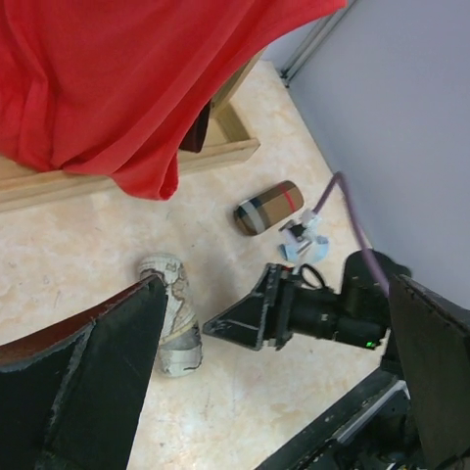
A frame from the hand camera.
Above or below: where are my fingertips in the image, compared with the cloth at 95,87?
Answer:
below
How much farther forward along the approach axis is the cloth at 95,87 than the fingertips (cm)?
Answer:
28.0
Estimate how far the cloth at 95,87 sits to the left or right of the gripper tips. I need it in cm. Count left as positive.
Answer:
18.7
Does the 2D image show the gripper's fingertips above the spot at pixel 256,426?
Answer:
yes
